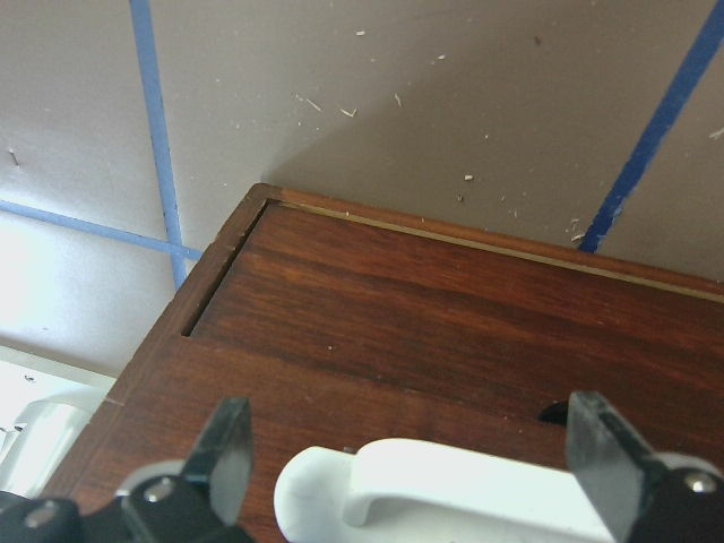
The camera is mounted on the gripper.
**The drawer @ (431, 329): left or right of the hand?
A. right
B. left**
A

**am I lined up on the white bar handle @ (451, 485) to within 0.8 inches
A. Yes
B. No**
B

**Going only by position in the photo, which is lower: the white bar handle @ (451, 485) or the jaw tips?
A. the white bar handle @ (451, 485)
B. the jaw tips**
A

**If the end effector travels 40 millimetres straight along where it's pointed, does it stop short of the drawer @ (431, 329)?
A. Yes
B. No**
A

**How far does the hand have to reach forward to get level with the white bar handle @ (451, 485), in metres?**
0.020 metres.

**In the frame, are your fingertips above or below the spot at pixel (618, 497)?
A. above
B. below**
A

